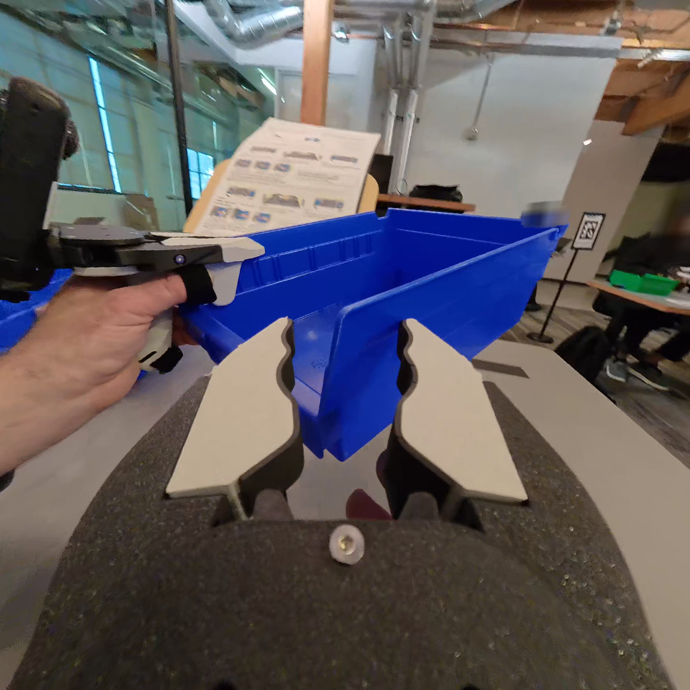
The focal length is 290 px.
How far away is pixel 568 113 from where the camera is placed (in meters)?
3.555

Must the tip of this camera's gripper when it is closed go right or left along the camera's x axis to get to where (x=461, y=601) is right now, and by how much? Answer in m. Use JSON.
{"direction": "right", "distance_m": 0.017}

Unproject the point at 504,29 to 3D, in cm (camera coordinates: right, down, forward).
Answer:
(155.1, -307.2, 281.7)

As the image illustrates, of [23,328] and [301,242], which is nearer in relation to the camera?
[301,242]

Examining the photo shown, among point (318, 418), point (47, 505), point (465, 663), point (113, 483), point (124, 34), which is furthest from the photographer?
point (124, 34)

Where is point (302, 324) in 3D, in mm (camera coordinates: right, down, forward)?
(-47, -23, 324)

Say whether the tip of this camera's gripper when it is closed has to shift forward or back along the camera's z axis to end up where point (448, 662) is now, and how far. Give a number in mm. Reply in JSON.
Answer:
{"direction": "back", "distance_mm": 105}

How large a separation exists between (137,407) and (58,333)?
0.204m

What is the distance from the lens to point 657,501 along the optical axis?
1.005 ft

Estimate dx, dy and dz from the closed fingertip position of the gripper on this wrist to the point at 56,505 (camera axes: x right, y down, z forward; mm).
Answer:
(-236, 141, 93)

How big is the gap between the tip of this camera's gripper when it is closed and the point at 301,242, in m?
0.207

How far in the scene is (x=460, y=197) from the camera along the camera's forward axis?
172.0cm

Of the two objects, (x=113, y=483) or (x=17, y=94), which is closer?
(x=113, y=483)

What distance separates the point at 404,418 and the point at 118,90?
24.872 feet

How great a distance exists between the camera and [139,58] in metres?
4.323

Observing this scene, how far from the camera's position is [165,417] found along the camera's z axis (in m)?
0.076

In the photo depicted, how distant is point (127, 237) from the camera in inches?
7.97

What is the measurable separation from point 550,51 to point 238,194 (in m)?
4.788

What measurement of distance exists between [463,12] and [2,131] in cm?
392.9

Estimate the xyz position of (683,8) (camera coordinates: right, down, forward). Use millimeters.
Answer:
(2525, -2507, 2158)

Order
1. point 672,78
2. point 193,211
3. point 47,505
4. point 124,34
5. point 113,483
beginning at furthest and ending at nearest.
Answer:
point 672,78 → point 124,34 → point 193,211 → point 47,505 → point 113,483

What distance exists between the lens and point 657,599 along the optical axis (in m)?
0.221

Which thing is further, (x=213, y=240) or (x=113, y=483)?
(x=213, y=240)

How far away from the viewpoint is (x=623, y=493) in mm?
312

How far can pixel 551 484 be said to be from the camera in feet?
0.206

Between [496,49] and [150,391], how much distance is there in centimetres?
498.6
